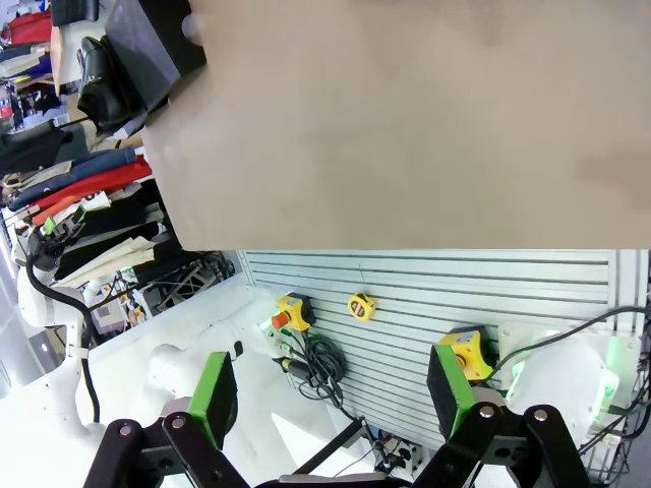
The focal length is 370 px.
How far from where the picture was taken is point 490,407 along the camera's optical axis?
99mm

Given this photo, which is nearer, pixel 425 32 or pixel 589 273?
pixel 425 32

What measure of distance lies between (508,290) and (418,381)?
342mm

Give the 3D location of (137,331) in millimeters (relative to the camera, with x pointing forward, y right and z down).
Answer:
(1857, -1054, 459)

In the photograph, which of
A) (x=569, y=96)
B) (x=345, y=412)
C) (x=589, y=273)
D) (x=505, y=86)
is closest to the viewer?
(x=569, y=96)

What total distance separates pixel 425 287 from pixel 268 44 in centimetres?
48.5

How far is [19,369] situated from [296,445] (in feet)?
12.991

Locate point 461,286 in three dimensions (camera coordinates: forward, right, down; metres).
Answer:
(0.588, 0.227, 0.060)

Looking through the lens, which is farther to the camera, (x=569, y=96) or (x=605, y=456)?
(x=605, y=456)

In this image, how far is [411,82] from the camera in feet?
1.182

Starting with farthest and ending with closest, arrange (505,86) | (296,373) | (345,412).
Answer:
(296,373) > (345,412) > (505,86)

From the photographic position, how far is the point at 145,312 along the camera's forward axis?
2856 mm

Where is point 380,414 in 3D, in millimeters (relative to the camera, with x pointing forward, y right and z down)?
(937, 151, 449)

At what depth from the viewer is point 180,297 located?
11.395 ft

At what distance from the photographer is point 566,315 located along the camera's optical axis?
459 mm

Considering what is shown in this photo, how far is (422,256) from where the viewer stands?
2.053 ft

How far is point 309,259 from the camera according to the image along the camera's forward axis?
87.8 centimetres

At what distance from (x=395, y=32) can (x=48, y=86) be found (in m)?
5.878

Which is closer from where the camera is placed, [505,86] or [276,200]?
[505,86]

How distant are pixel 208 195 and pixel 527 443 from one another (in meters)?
0.814

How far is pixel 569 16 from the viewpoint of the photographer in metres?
0.216

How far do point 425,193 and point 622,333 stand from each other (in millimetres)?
358

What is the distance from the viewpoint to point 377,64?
0.377 m
